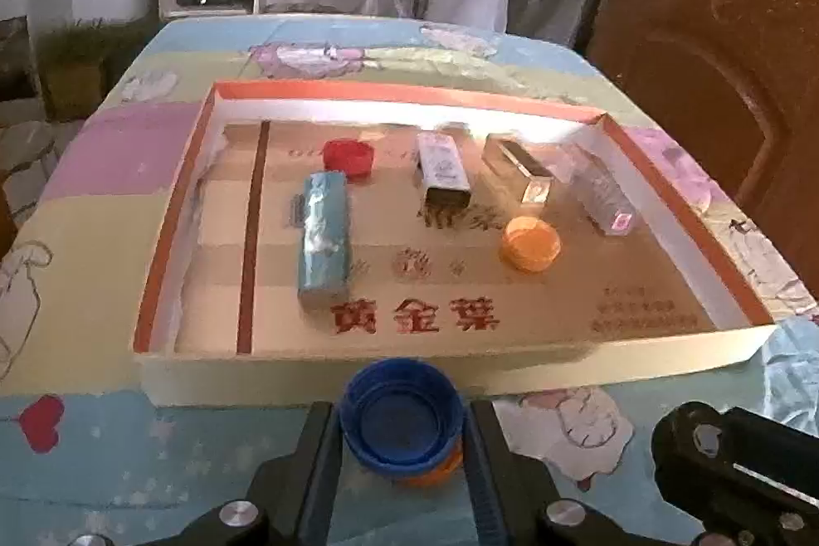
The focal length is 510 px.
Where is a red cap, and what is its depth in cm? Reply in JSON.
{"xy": [348, 158], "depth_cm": 28.5}
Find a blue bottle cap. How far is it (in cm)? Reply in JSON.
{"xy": [402, 419], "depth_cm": 12.3}
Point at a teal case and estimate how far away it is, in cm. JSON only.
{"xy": [324, 245], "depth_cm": 22.9}
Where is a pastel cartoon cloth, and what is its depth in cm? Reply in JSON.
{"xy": [95, 452], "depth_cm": 15.4}
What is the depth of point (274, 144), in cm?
30.9
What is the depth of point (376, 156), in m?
0.316
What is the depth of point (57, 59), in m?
1.410
